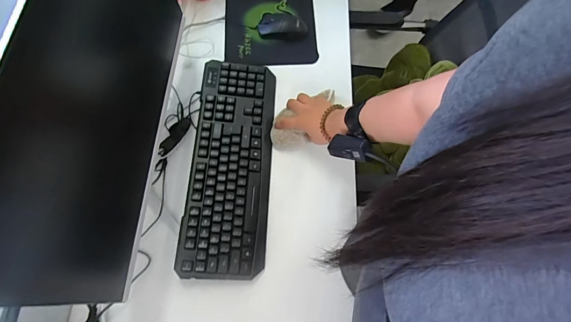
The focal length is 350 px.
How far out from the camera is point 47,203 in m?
0.755

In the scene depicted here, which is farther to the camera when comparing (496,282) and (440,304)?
(440,304)

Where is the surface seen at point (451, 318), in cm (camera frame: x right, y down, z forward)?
(10.3, 9.8, 21.7)

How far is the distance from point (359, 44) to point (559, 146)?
181.4 cm

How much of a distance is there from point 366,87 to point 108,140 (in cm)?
70.6

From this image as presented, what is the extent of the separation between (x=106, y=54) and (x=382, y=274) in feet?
2.540

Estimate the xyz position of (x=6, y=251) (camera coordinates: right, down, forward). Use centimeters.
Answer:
(-53.7, 17.3, 66.8)

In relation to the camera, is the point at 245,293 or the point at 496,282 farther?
the point at 245,293

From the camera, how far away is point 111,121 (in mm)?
833

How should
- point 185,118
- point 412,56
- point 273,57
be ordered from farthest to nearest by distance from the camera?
point 412,56 → point 273,57 → point 185,118

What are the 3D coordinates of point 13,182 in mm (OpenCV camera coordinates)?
(-571, 46, 728)

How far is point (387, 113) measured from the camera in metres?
0.452

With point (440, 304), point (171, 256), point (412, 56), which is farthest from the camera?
point (412, 56)

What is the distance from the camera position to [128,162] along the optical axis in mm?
863

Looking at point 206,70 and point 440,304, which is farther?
point 206,70

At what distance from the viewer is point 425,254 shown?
0.770ft

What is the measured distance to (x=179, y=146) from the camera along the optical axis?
2.337ft

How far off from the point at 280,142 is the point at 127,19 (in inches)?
17.70

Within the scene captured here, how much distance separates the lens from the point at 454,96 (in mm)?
232

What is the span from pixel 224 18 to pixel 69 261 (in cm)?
63.1

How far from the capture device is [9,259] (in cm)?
66.5

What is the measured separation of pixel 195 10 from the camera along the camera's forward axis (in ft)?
2.743

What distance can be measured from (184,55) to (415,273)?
70.4 centimetres
